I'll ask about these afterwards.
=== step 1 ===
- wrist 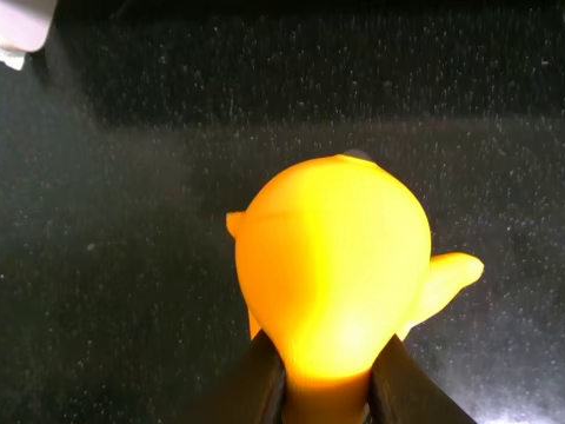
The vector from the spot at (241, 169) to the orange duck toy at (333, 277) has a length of 18 centimetres.
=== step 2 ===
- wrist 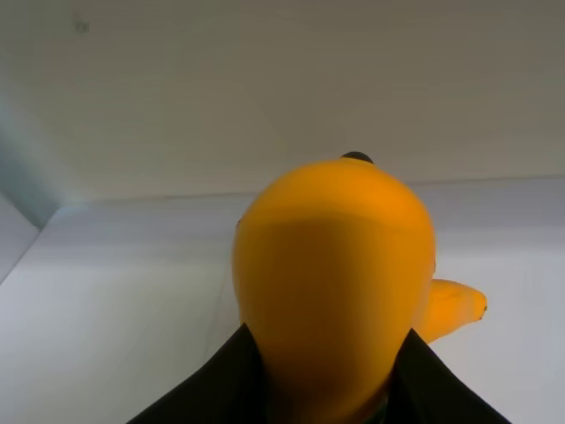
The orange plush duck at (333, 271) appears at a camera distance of 8 centimetres.
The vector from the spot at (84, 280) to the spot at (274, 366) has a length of 22 centimetres.
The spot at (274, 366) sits 8 centimetres from the camera.
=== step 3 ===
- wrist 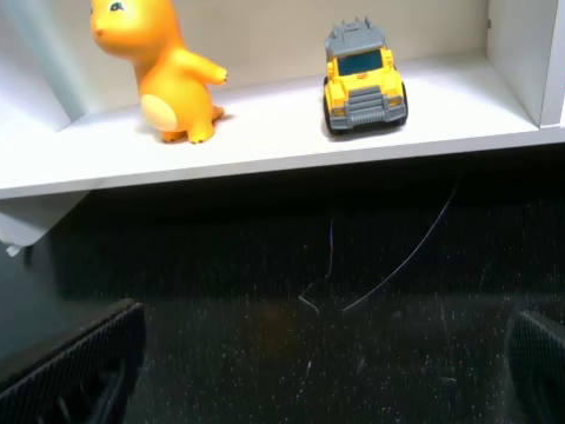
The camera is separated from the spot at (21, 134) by 47 centimetres.
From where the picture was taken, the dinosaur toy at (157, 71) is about 33 centimetres away.
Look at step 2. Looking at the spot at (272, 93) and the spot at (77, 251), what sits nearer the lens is the spot at (272, 93).
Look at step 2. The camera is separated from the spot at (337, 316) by 8 centimetres.
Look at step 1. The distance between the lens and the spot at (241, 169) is 24 centimetres.
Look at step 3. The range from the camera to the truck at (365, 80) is 27 centimetres.
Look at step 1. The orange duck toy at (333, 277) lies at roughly 7 centimetres from the camera.
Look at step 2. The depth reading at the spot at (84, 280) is 26 centimetres.
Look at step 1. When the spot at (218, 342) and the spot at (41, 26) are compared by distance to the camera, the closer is the spot at (218, 342).
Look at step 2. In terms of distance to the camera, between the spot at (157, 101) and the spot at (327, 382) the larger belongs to the spot at (157, 101).
